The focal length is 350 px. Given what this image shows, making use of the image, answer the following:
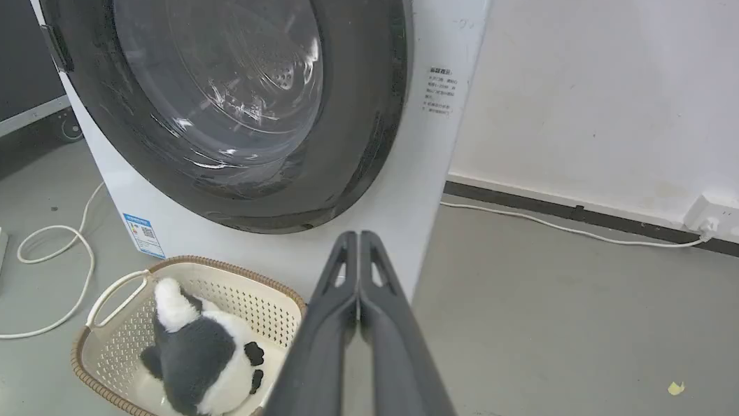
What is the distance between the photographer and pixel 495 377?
24.33 inches

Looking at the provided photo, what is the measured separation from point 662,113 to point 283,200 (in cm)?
87.2

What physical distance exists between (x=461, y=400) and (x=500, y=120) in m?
0.67

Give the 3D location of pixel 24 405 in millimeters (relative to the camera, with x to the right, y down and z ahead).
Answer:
(-563, 322, 491)

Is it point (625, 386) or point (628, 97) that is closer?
point (625, 386)

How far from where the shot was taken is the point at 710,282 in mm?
845

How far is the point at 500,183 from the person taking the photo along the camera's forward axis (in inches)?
39.42

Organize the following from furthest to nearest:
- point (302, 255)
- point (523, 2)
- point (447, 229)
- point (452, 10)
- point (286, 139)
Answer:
point (447, 229) > point (523, 2) > point (302, 255) > point (286, 139) > point (452, 10)

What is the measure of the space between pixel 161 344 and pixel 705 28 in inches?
45.75

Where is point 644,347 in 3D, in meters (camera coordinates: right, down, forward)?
(0.554, 0.279, 0.689)

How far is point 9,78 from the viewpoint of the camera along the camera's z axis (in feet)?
2.97

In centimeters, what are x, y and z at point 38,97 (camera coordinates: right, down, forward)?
(-103.7, -34.8, 99.7)

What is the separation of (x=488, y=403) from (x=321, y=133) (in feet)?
1.72

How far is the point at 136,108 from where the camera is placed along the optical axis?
1.581ft

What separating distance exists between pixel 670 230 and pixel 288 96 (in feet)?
3.44

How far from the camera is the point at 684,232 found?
3.024ft

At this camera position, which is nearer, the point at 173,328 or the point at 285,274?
the point at 173,328

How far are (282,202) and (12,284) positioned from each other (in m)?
0.71

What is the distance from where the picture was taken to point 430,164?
41.8 cm

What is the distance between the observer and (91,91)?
0.47 meters

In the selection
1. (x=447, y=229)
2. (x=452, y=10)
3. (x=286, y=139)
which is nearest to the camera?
(x=452, y=10)

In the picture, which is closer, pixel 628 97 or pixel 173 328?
pixel 173 328

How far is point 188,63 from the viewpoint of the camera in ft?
1.57
